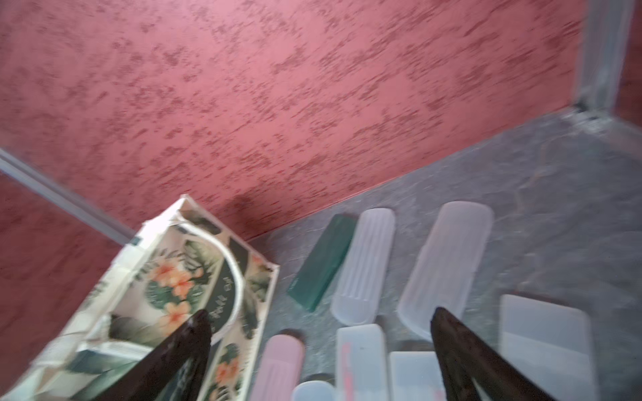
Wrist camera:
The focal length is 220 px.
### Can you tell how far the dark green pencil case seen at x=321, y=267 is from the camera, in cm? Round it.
45 centimetres

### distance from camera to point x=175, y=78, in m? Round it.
0.44 metres

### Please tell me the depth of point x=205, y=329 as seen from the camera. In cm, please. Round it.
9 centimetres

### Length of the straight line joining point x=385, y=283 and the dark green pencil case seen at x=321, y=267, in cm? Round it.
13 centimetres

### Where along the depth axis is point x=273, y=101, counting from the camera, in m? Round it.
0.46 metres

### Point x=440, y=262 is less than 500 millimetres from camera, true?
Yes

